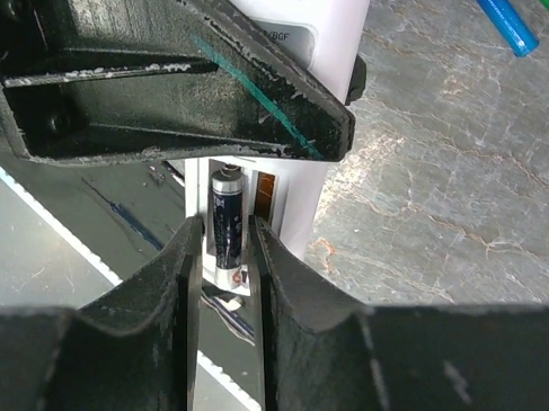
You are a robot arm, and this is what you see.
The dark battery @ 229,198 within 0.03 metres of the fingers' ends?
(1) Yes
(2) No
(1)

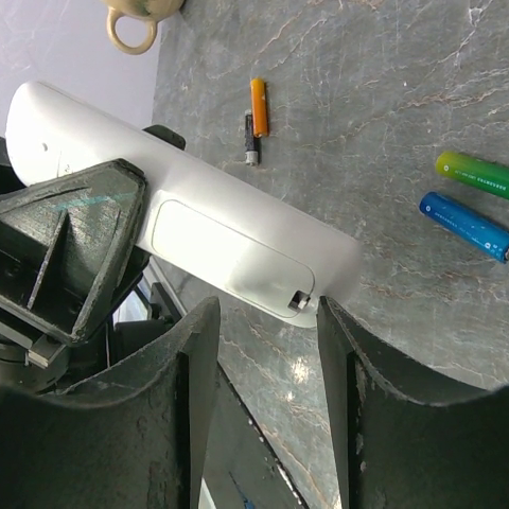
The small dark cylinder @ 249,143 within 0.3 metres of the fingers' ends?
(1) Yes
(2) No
(1)

